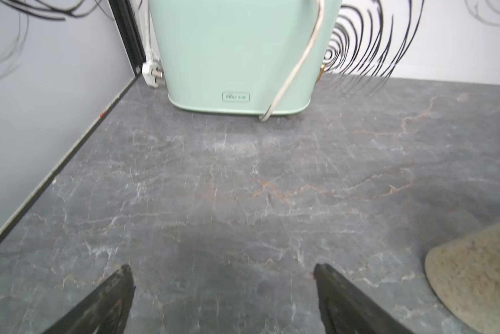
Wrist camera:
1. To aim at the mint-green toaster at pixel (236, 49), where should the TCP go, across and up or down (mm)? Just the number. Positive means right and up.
15, 98
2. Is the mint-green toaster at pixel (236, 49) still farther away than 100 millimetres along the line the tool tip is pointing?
Yes.
